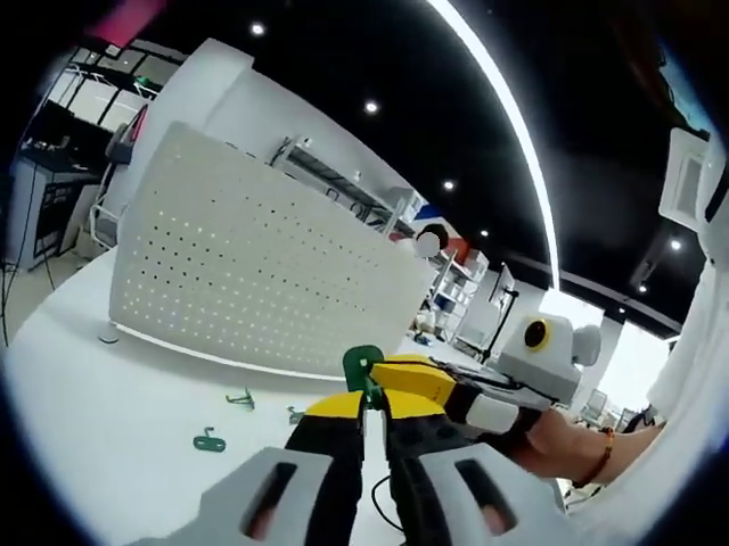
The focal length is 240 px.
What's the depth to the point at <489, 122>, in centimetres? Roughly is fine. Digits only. 196
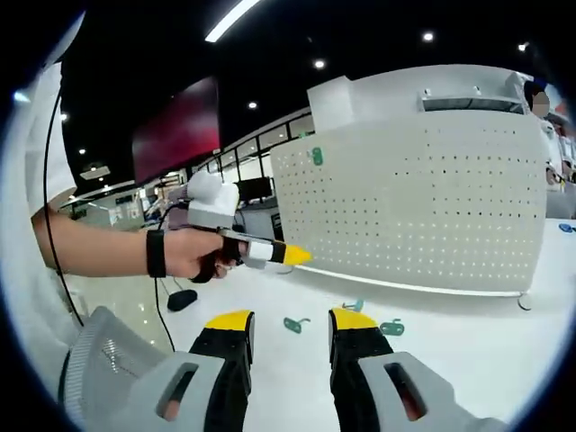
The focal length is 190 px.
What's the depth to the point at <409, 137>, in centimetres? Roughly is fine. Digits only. 29
